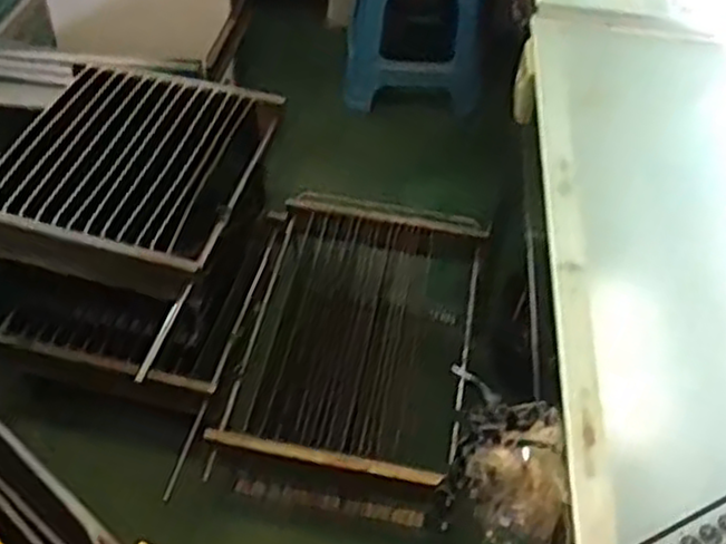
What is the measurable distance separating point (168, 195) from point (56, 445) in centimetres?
50.3

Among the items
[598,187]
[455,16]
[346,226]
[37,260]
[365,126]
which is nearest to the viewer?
[598,187]

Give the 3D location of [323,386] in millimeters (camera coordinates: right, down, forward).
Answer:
(-67, 196, 1350)

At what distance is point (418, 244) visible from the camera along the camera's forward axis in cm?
162.5

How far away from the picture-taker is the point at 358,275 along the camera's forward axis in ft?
5.051

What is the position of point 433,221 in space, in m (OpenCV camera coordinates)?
(0.149, -0.108, 1.680)

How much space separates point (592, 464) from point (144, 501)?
3.165ft

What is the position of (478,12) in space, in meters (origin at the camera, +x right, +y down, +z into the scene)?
(0.321, -0.718, 2.201)

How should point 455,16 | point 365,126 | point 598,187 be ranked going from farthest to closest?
1. point 365,126
2. point 455,16
3. point 598,187

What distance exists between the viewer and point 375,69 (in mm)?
2273

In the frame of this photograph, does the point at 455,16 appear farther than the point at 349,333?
Yes

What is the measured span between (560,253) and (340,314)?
2.242ft

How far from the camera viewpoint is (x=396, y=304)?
4.953 ft

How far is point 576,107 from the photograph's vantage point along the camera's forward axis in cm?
102.5

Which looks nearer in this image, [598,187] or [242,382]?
[598,187]

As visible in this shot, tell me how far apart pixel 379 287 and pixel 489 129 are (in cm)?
96.0

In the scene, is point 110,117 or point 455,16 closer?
point 110,117

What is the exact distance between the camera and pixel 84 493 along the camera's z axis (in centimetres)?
139.2

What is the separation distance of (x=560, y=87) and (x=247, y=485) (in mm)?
895

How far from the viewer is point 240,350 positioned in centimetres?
144.6

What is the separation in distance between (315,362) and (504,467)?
2.346ft

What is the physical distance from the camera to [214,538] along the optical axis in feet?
4.683

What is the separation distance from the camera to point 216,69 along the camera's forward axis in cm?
198.9
